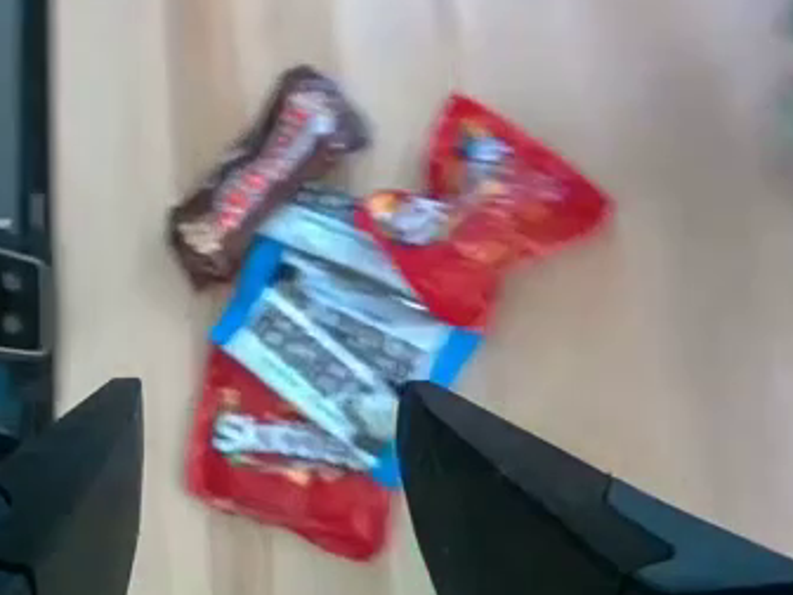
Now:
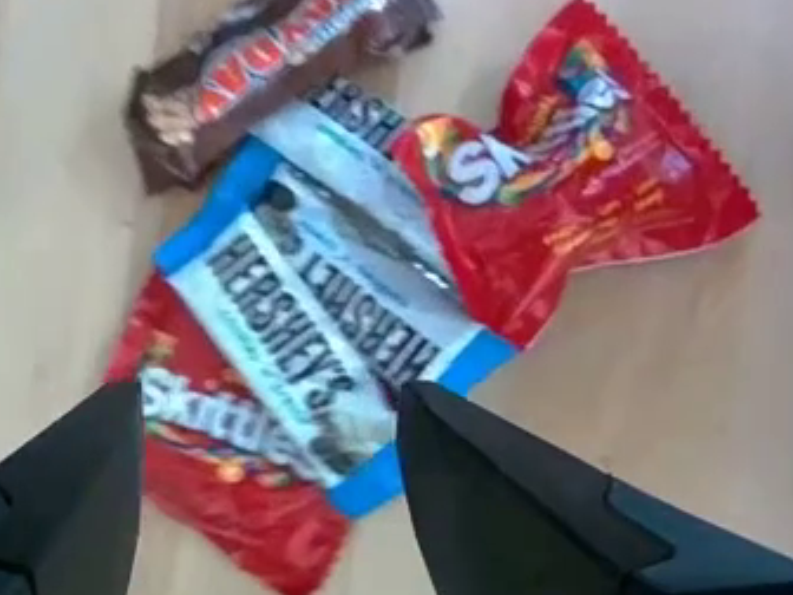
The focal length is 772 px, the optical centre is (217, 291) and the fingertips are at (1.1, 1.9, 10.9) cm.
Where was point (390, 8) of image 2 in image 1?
[334, 128]
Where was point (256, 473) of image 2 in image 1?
[320, 474]
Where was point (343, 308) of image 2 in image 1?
[352, 338]
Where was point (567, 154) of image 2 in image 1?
[476, 197]
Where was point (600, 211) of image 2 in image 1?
[509, 229]
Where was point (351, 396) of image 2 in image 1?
[371, 397]
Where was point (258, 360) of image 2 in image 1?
[300, 388]
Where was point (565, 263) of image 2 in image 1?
[495, 269]
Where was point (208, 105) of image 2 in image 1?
[224, 220]
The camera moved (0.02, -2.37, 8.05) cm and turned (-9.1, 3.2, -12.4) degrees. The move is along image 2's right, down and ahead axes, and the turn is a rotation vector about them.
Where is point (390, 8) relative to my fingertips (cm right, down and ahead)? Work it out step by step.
Match in image 1: (334, 128)
Lens distortion: small
Without the rotation = (334, 128) rotated by (9.1, -3.2, 12.4) degrees = (342, 23)
Parallax in x = 342 - 390 = -48 px
Pixels from centre = 342 - 217 = 125 px
Depth = (focal length * move right - pixels from centre * move ahead) / parallax = (772 * 0.02 - 125 * 8.05) / (-48) = (15.44 - 1006.25) / (-48) = -990.81 / (-48) = 20.6 cm
Right of the camera = (x - centre x) * depth / focal length = (390 - 217) * 20.6 / 772 = 4.6 cm
Down from the camera = (y - centre y) * depth / focal length = (8 - 291) * 20.6 / 772 = -7.6 cm
From the fingertips = (right, down, depth) - fingertips = (4.6, -7.6, 20.6) - (1.1, 1.9, 10.9) = (3.5, -9.5, 9.7) cm
Would the fingertips close on that exact spot? no
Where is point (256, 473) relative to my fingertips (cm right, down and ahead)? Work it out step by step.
Match in image 1: (320, 474)
Lens distortion: small
Without the rotation = (320, 474) rotated by (9.1, -3.2, 12.4) degrees = (247, 361)
Parallax in y = 361 - 473 = -112 px
Pixels from centre = 361 - 291 = 70 px
Depth = (focal length * move down - pixels from centre * move ahead) / parallax = (772 * (-2.37) - 70 * 8.05) / (-112) = (-1829.64 - 563.5) / (-112) = -2393.14 / (-112) = 21.4 cm
Right of the camera = (x - centre x) * depth / focal length = (256 - 217) * 21.4 / 772 = 1.1 cm
Down from the camera = (y - centre y) * depth / focal length = (473 - 291) * 21.4 / 772 = 5.0 cm
From the fingertips = (right, down, depth) - fingertips = (1.1, 5.0, 21.4) - (1.1, 1.9, 10.9) = (0.0, 3.1, 10.5) cm
Would the fingertips close on that exact spot? no
